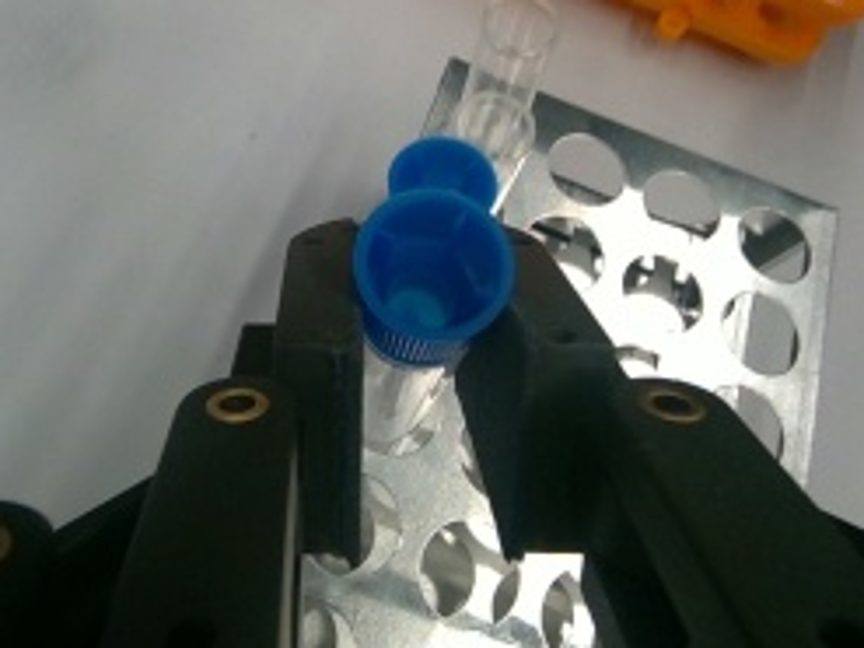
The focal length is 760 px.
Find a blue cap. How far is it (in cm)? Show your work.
Location: (438, 162)
Edge pixels: (394, 163), (491, 174)
Size in pixels = √((491 − 394)² + (174 − 163)²) = 98 px
Physical size ≈ 1.2 cm
Distance from the camera = focal length × physical size ÷ size in pixels = 760 × 1.2 ÷ 98 = 9.3 cm
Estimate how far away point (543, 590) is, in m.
0.139
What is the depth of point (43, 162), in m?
0.243
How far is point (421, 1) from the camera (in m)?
0.288
